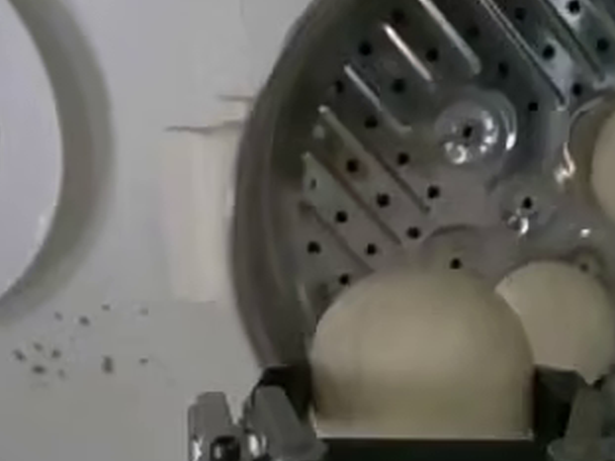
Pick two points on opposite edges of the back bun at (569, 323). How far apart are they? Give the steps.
Real size ≈ 6.8 cm
Endpoints: (537, 262), (597, 376)
Size in the image = √((597 - 537)² + (376 - 262)²) = 129 px
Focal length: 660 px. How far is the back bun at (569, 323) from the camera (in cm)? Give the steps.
Depth = focal length × real size / size in the image = 660 × 6.8 / 129 = 34.8 cm
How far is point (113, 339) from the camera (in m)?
0.528
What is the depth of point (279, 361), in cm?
30.4
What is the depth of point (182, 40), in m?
0.464
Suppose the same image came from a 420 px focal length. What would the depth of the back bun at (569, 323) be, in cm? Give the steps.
Depth = focal length × real size / size in the image = 420 × 6.8 / 129 = 22.1 cm
